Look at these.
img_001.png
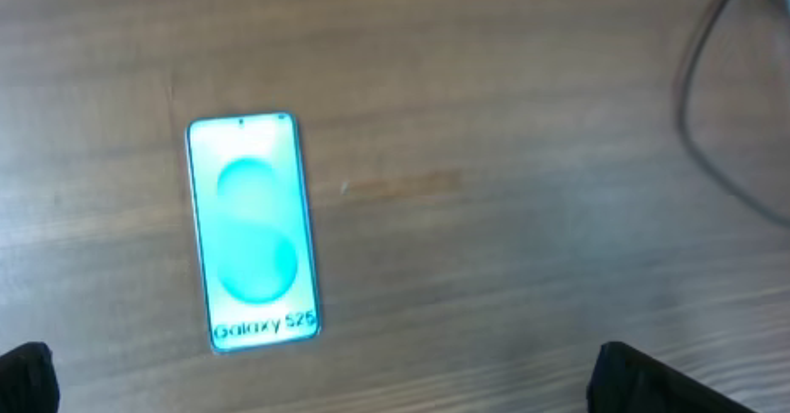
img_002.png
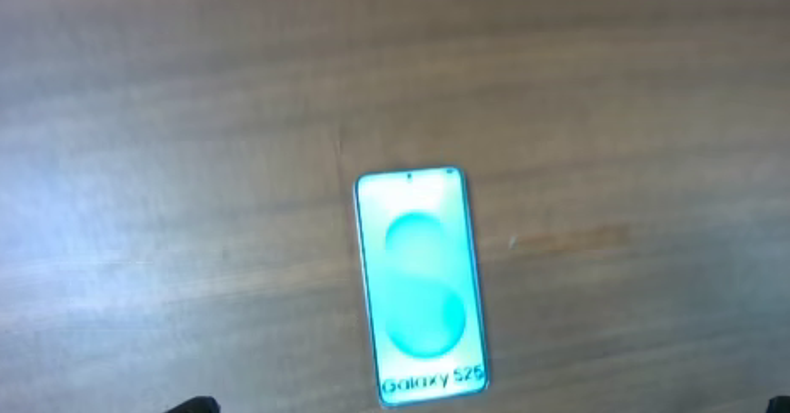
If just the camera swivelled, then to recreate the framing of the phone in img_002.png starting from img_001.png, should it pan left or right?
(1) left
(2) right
1
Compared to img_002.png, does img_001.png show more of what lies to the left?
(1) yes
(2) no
2
